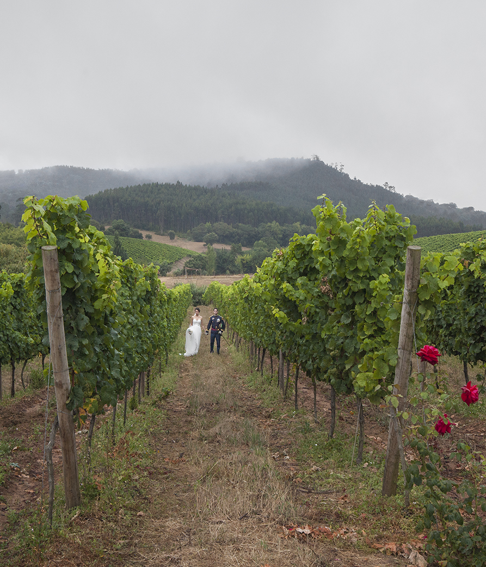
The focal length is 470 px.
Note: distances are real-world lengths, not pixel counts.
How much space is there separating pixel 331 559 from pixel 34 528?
3099 millimetres

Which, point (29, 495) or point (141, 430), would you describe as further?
point (141, 430)

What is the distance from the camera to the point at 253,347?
20.1 m

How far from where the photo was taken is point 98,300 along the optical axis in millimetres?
5832

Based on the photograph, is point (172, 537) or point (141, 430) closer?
point (172, 537)

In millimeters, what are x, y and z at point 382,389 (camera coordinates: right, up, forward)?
(1814, -1405, 6464)

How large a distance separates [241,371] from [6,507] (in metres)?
12.5

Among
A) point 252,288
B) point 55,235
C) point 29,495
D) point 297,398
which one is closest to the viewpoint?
point 55,235

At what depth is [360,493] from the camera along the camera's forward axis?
6111 mm

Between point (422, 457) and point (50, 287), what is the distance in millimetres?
3780

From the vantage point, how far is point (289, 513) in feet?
18.0

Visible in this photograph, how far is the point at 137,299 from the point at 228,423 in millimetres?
3724

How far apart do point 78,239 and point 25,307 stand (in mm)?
9929

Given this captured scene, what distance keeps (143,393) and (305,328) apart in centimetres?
643

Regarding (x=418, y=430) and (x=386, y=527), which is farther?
(x=386, y=527)

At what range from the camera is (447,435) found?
970cm

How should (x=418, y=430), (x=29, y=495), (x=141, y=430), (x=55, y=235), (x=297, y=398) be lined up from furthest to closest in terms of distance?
(x=297, y=398) > (x=141, y=430) > (x=29, y=495) > (x=55, y=235) > (x=418, y=430)

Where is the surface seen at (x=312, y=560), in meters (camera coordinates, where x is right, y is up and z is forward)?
(0.61, -2.53, 4.46)

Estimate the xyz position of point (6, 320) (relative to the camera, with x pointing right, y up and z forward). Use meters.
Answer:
(-6.31, -1.00, 12.08)

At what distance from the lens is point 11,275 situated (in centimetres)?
1324

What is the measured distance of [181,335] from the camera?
30.8 m

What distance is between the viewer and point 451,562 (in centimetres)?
410

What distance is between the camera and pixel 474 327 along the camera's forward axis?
1139 cm
